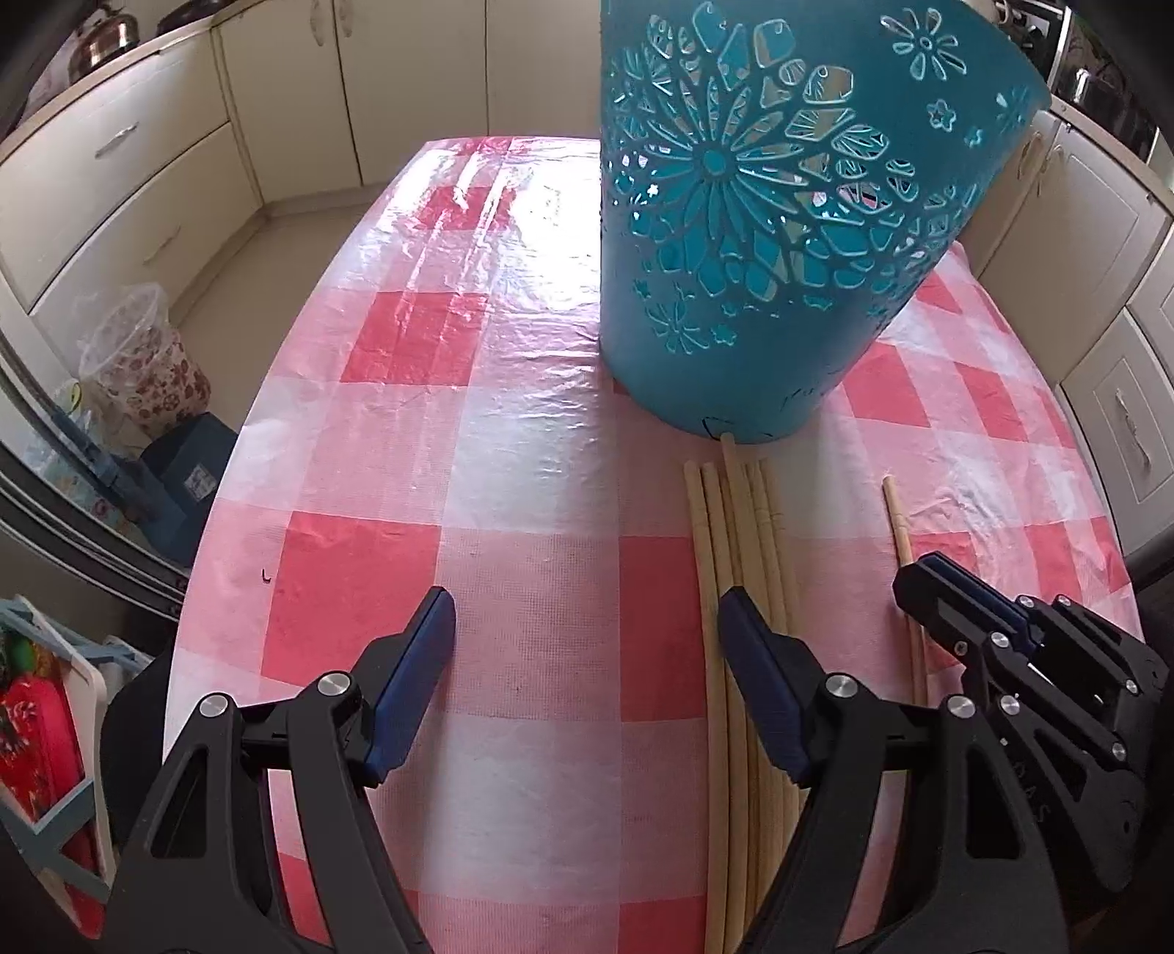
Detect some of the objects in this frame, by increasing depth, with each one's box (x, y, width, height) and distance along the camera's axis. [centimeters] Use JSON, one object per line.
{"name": "wooden stick", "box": [685, 462, 45, 492], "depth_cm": 11.0}
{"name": "wooden stick", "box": [748, 461, 41, 173], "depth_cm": 13.0}
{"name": "wooden stick", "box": [759, 459, 44, 177], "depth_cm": 13.4}
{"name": "wooden stick", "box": [721, 433, 49, 181], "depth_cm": 13.5}
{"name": "wooden stick", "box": [882, 475, 46, 231], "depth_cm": 14.8}

